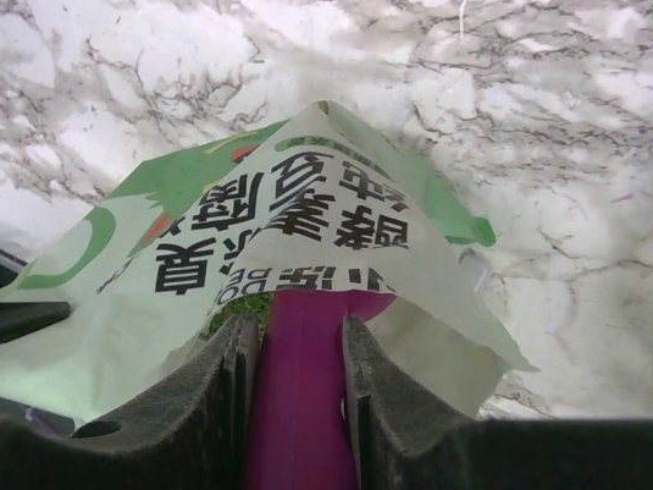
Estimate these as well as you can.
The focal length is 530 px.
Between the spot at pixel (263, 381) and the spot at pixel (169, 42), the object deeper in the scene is the spot at pixel (169, 42).
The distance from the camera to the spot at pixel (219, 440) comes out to 3.3 inches.
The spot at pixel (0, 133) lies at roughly 19.2 inches from the camera.
